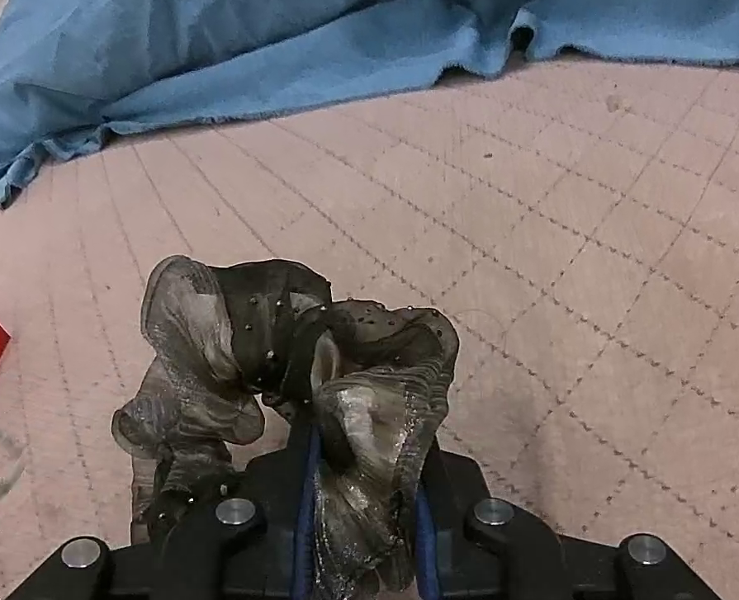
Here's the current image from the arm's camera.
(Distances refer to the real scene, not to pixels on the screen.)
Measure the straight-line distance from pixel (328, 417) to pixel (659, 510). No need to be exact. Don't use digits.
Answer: one hundred six millimetres
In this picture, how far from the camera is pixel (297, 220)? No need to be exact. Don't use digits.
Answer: two hundred seventy millimetres
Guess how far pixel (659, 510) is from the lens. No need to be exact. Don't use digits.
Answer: one hundred twenty-four millimetres
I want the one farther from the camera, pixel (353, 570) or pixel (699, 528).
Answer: pixel (699, 528)
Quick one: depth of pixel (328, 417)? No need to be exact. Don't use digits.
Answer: ninety-eight millimetres
